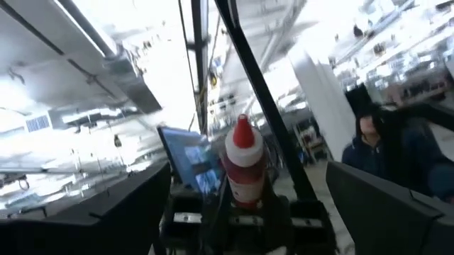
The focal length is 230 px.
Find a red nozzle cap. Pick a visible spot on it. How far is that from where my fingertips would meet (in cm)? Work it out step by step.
Where the fingertips would meet: pixel (250, 169), depth ~ 11.0 cm
Red nozzle cap: pixel (243, 134), depth ~ 15.2 cm
Forward = object depth - fingertip depth = 15.2 - 11.0 = 4.2 cm
Right of the fingertips ~ 0.0 cm
Down from the fingertips ~ -1.6 cm
Total distance = sqrt(forward**2 + right**2 + down**2) = sqrt(4.2**2 + 0.0**2 + (-1.6)**2) = 4.5 cm
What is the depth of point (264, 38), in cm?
344.0
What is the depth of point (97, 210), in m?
0.061
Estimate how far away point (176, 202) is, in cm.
28.4
